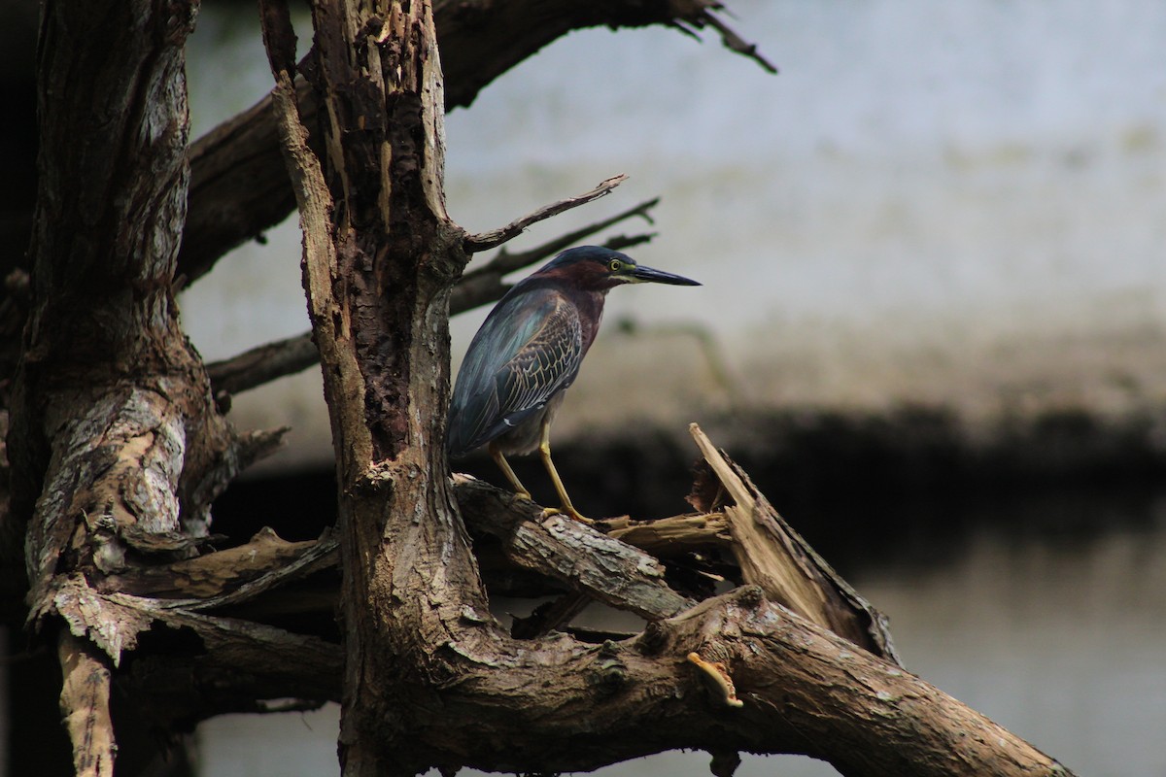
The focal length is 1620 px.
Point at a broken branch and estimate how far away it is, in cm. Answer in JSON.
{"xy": [537, 217], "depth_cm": 127.4}
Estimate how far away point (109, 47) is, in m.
1.44
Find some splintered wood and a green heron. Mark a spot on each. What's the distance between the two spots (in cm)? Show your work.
Splintered wood: at (785, 557), depth ≈ 140.6 cm
Green heron: at (535, 357), depth ≈ 151.8 cm
Gap in the image plane ≈ 28.1 cm
Depth gap = 151.8 − 140.6 = 11.2 cm
Straight-line distance = √(gap in the image plane² + depth gap²) = √(28.1² + 11.2²) = 30.2 cm
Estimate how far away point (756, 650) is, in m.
1.23
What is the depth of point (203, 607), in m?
1.44
